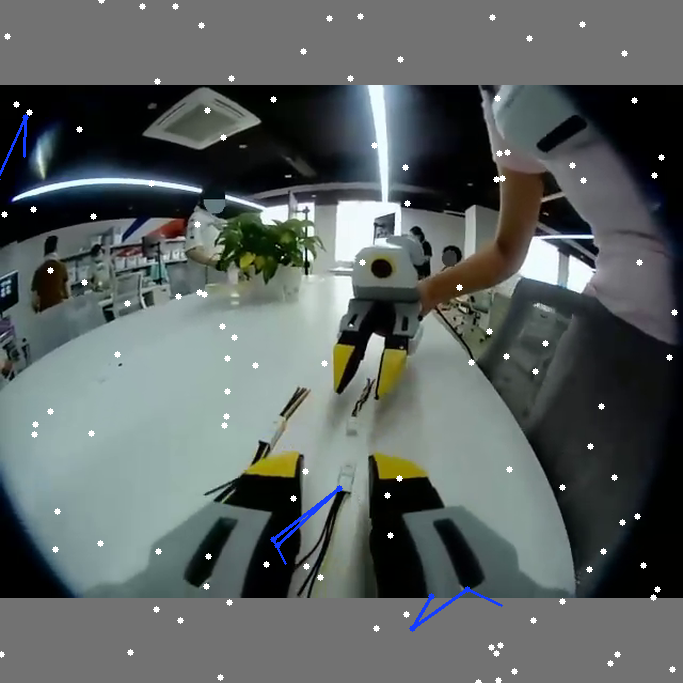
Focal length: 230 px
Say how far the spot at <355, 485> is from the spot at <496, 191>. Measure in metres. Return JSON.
{"estimate_m": 5.018}
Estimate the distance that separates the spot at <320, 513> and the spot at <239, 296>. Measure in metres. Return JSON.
{"estimate_m": 0.740}
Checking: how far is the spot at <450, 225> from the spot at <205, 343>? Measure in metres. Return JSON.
{"estimate_m": 5.765}
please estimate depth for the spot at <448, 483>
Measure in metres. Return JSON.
{"estimate_m": 0.133}
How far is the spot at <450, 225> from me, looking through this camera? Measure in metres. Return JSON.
{"estimate_m": 4.354}
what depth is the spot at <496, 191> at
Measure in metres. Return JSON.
{"estimate_m": 2.693}
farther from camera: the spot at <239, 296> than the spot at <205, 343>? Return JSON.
{"estimate": true}
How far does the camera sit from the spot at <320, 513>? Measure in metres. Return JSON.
{"estimate_m": 0.116}
